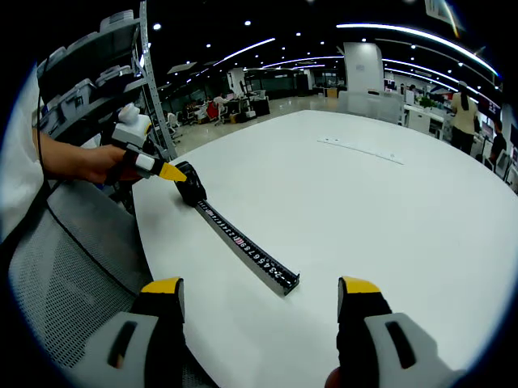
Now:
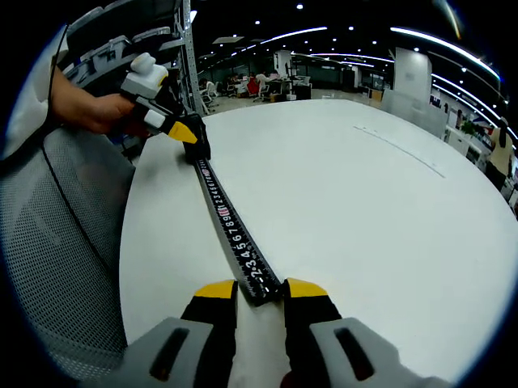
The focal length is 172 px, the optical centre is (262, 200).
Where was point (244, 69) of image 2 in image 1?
[201, 93]
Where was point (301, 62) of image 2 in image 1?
[254, 76]
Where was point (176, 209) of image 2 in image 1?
[197, 248]
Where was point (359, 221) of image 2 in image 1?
[338, 223]
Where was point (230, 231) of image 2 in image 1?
[250, 254]
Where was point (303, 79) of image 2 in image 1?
[259, 93]
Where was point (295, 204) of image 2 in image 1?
[289, 222]
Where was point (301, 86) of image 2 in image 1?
[258, 100]
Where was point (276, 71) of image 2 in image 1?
[232, 90]
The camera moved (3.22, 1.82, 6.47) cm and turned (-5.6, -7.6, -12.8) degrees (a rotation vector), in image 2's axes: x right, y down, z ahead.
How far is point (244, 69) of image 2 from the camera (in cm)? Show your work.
Match in image 1: (201, 93)
Lens distortion: too large to triangulate
Depth ≈ 483.9 cm
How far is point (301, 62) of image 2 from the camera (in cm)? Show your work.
Match in image 1: (254, 76)
Lens distortion: too large to triangulate
Depth ≈ 453.2 cm
